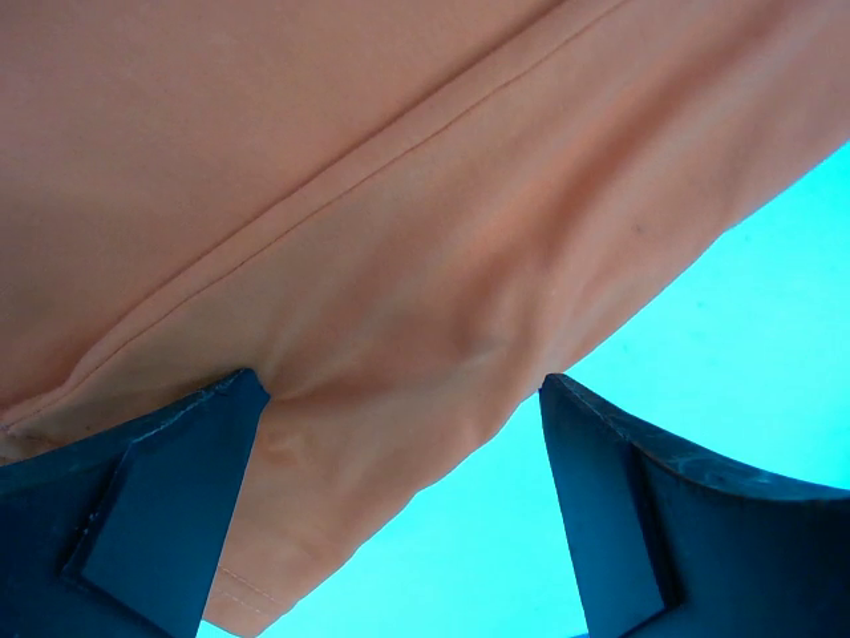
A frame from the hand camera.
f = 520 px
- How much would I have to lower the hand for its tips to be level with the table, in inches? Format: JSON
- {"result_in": 0.7}
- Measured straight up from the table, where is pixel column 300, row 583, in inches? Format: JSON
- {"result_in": 0.6}
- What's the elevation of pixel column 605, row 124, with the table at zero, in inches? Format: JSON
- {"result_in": 0.0}
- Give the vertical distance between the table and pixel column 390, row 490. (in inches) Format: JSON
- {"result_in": 0.6}
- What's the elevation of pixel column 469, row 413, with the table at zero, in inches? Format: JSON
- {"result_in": 0.7}
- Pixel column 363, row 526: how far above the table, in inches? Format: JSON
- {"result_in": 0.6}
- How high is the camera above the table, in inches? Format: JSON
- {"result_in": 5.2}
